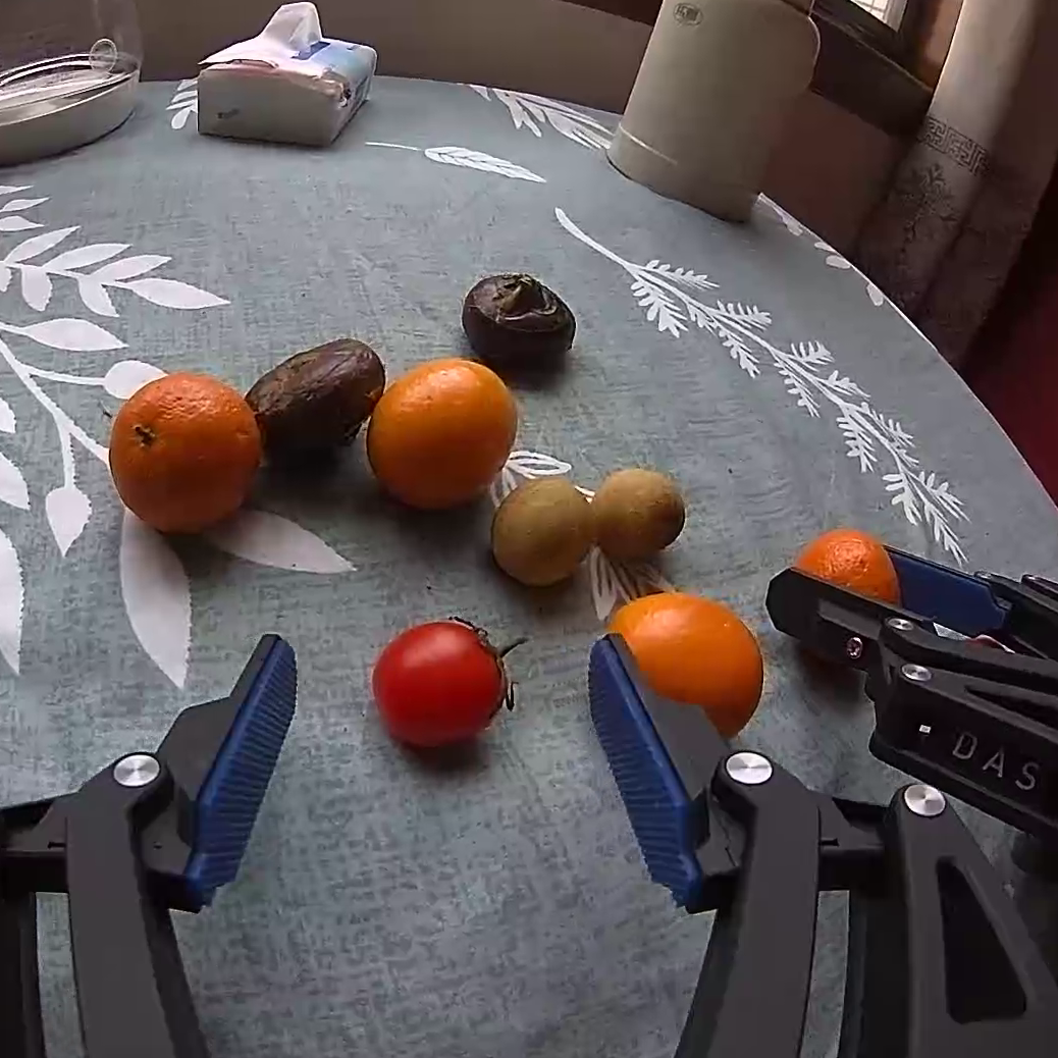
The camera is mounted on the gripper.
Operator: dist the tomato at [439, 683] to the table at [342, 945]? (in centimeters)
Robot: Around 5.7 centimeters.
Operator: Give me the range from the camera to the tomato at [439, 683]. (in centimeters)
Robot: Depth: 12.0 centimeters.
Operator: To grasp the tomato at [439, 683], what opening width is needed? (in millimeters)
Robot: I'd estimate 30 millimeters.
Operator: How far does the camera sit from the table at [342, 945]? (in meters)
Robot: It's 0.096 meters away.
